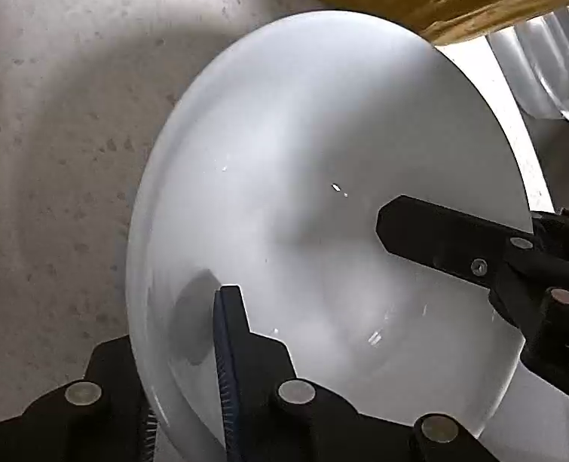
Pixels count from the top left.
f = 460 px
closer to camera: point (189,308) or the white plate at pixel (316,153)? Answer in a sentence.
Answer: Between point (189,308) and the white plate at pixel (316,153), the lens is nearest to point (189,308).
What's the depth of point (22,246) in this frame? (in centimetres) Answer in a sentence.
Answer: In this image, the depth of point (22,246) is roughly 10.6 cm.
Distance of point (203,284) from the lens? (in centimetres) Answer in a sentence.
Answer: The camera is separated from point (203,284) by 12.3 cm.
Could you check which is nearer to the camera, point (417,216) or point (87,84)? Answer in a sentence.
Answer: When point (417,216) and point (87,84) are compared by distance to the camera, the closer is point (87,84).
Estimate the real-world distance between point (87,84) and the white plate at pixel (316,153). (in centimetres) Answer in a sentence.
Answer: Measured in 3D, the distance from point (87,84) to the white plate at pixel (316,153) is 6.9 cm.
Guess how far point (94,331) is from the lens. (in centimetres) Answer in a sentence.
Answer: From where the picture was taken, point (94,331) is about 11.3 cm away.
